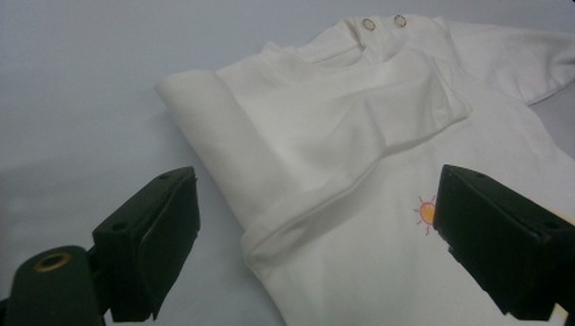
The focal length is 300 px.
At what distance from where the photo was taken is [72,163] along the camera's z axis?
0.159 m

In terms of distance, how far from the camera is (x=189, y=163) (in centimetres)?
17.3

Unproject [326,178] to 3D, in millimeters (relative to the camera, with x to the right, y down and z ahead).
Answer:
(24, 10, 188)

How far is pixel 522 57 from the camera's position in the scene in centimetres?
29.5

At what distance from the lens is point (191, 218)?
0.298 ft

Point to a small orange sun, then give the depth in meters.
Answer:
(426, 212), 0.188 meters

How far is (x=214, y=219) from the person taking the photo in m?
0.161

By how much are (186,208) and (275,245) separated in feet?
0.189

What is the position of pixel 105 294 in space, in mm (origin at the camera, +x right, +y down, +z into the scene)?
(-40, 28, 63)

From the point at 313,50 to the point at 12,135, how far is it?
20.2 centimetres

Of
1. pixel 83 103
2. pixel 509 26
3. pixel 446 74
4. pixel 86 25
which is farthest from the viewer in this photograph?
pixel 509 26

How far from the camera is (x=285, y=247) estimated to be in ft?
0.453

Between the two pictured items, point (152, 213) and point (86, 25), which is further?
point (86, 25)

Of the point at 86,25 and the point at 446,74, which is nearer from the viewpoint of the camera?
the point at 86,25

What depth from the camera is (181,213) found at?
0.084m

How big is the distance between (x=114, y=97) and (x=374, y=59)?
194 millimetres

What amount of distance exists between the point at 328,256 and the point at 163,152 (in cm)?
11.2

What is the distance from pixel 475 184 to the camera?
8.0 centimetres
